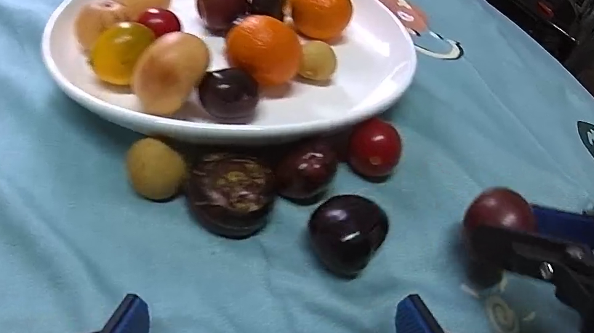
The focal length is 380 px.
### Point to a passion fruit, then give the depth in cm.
(231, 191), 15.9 centimetres

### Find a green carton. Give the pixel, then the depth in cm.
No green carton in view

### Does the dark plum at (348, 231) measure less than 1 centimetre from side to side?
No

